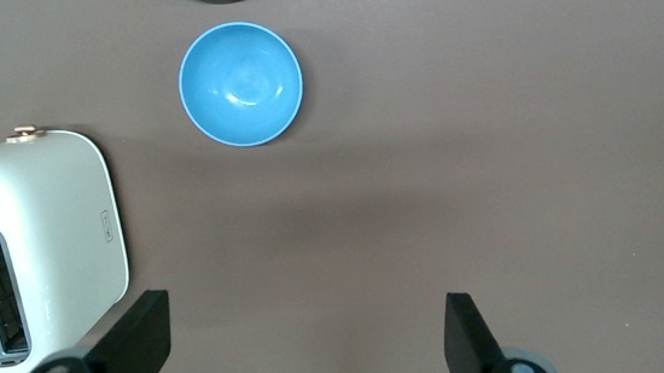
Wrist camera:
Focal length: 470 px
Query: how much further does the gripper need to advance to be level with the blue bowl near (240, 73)
Report lengths in millimetres. Roughly is fine. Spell it out.
Result: Three hundred ninety-three millimetres.
Query: Operator question: is the toaster near (36, 234) on the right of the gripper? Return a boolean.
Result: False
Query: How much more forward travel do the fingers need to be level with the toaster near (36, 234)? Report lengths in millimetres. Roughly is fine. Spell it out.
Result: Two hundred sixty-five millimetres.
Query: Is the blue bowl near (240, 73) left or right of the gripper, and by how much? Report lengths in millimetres. Roughly is fine. Spell it out.
Result: Left one hundred six millimetres.
